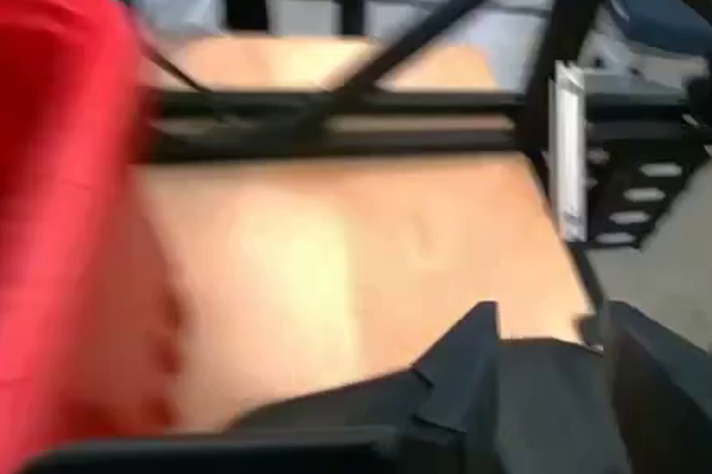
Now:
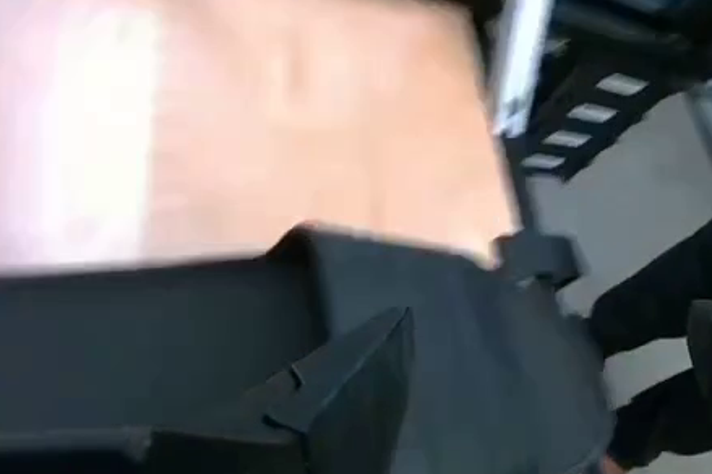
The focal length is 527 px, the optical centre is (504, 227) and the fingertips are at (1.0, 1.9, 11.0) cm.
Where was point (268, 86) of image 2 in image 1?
[408, 249]
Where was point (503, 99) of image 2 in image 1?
[562, 213]
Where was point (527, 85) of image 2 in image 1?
[578, 199]
